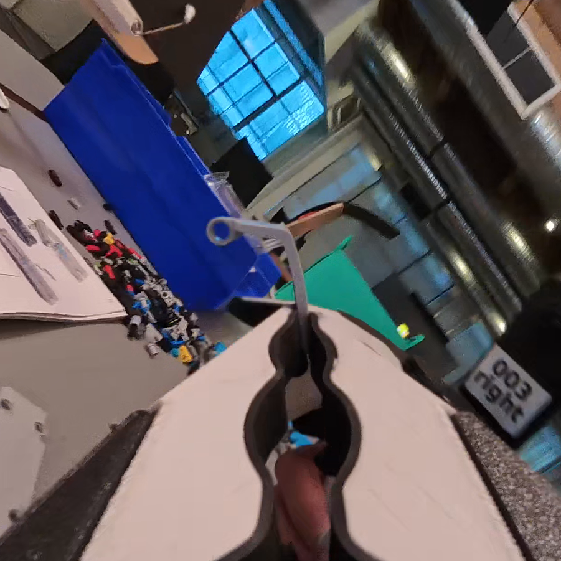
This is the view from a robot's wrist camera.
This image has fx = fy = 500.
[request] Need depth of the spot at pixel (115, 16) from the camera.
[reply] Estimated at 45.1 cm.
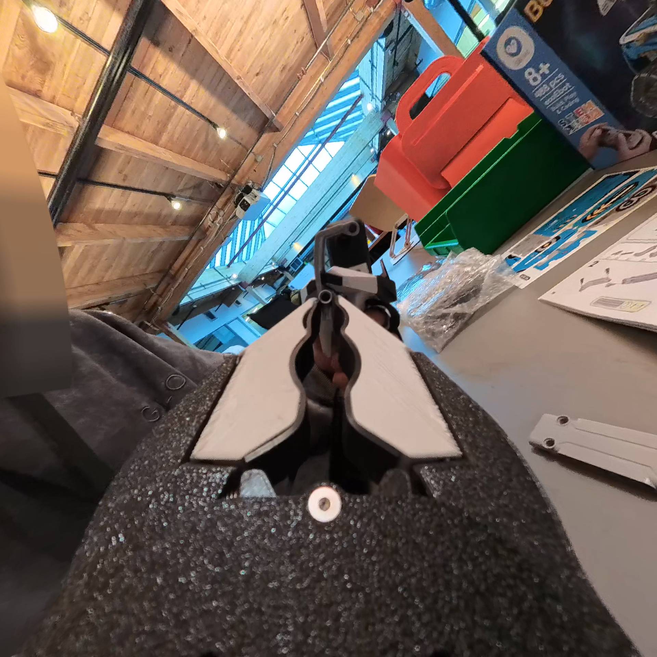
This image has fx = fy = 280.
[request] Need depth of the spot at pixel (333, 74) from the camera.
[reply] Estimated at 434.2 cm.
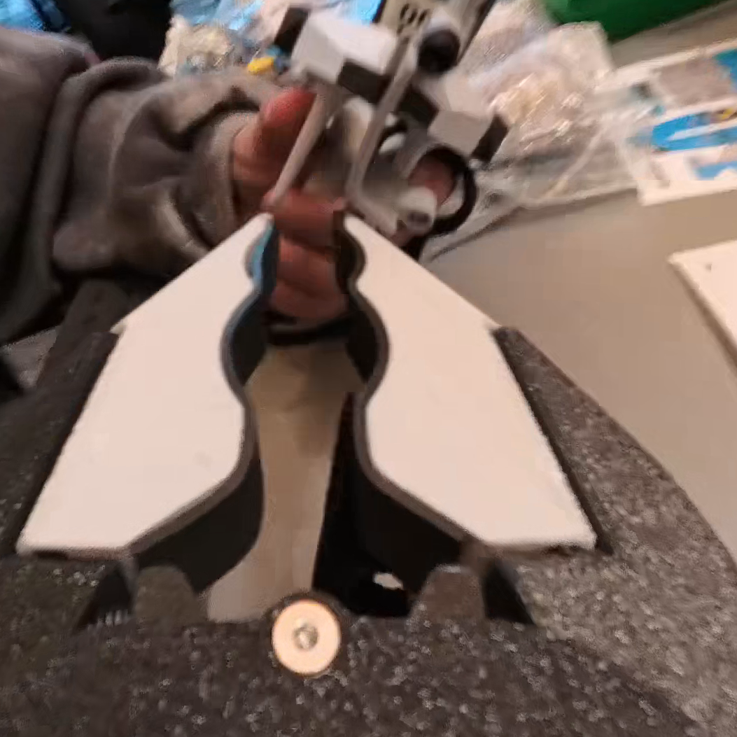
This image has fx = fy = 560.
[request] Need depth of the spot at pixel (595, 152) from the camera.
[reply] Estimated at 28.1 cm.
